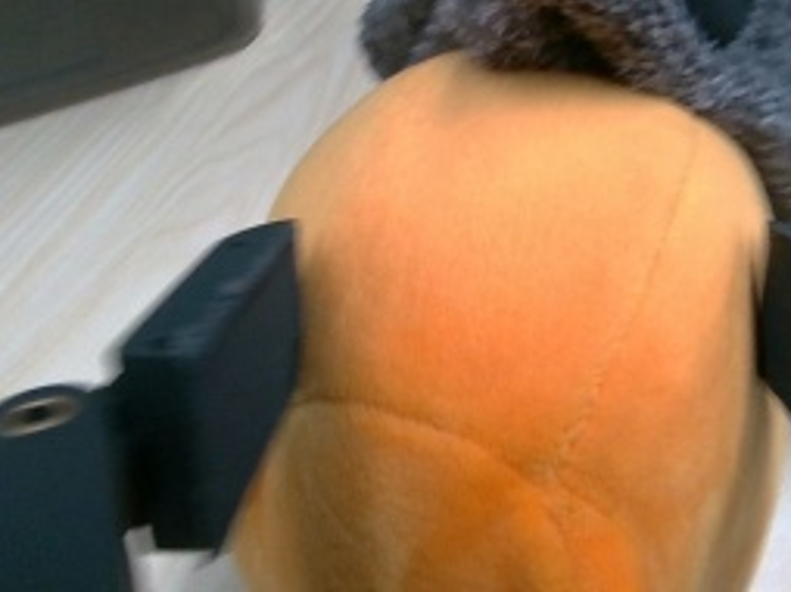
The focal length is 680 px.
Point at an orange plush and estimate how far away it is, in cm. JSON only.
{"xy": [527, 444], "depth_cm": 8.2}
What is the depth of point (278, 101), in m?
0.295
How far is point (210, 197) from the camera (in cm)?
25.6
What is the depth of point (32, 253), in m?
0.238
